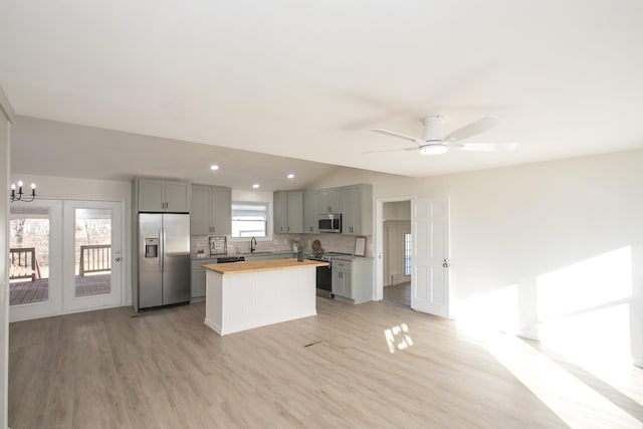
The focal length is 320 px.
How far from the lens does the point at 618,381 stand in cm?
319

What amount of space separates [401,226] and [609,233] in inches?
185

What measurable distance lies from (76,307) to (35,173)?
7.69 ft

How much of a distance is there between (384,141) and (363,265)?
11.5 feet

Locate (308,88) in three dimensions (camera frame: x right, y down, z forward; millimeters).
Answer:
(-80, -795, 2031)

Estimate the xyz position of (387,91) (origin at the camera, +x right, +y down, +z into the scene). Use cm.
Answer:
(43, -79, 208)

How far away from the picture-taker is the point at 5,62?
1.69m

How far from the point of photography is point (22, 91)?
2.04 meters

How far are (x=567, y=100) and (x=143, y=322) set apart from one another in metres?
5.84

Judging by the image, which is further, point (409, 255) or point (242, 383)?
point (409, 255)

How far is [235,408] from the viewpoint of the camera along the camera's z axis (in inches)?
107

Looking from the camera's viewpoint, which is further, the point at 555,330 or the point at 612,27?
the point at 555,330

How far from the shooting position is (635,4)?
124 cm

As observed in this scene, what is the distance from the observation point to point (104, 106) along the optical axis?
2305mm

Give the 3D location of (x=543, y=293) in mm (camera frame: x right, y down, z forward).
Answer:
(2931, 1050, 4242)

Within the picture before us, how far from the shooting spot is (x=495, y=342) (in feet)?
13.9

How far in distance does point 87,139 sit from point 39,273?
2549mm

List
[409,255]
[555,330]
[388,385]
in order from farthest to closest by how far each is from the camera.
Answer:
[409,255], [555,330], [388,385]

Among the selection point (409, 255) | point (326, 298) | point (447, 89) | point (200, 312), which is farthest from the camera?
point (409, 255)

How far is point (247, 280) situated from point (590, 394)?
4.04 metres

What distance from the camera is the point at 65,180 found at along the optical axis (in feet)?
17.8

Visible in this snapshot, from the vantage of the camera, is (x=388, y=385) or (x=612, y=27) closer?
(x=612, y=27)

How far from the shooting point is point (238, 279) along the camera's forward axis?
15.2 ft
